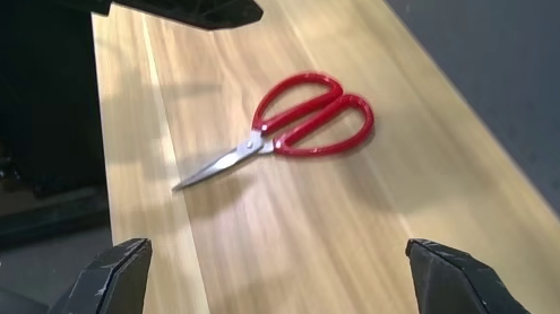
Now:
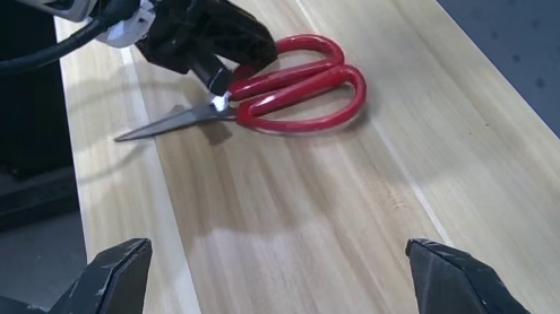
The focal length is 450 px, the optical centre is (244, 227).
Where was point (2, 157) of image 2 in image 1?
[27, 175]
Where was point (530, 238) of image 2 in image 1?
[497, 265]
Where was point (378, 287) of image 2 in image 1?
[363, 300]
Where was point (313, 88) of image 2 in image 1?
[317, 128]
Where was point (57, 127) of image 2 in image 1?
[80, 149]
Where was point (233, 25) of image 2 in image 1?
moved
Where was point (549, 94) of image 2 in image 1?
[520, 142]
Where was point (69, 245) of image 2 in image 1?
[83, 262]
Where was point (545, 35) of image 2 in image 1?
[516, 93]
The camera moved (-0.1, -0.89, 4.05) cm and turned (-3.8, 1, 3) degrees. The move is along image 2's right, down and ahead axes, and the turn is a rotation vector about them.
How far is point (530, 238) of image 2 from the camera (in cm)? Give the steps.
In image 1: (497, 265)
Lens distortion: small
With the camera's turn undone = (497, 265) rotated by (3.8, -1, -3) degrees = (487, 222)
Parallax in x = 487 - 530 = -43 px
Pixels from centre = 487 - 244 = 243 px
Depth = (focal length · move right - pixels from centre · move ahead) / parallax = (450 · (-0.1) - 243 · 4.05) / (-43) = (-45 - 984.15) / (-43) = -1029.15 / (-43) = 23.9 cm
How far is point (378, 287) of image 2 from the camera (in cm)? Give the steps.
In image 1: (363, 300)
Lens distortion: small
With the camera's turn undone = (363, 300) rotated by (3.8, -1, -3) degrees = (357, 263)
Parallax in y = 263 - 287 = -24 px
Pixels from centre = 263 - 227 = 36 px
Depth = (focal length · move down - pixels from centre · move ahead) / parallax = (450 · (-0.89) - 36 · 4.05) / (-24) = (-400.5 - 145.8) / (-24) = -546.3 / (-24) = 22.8 cm
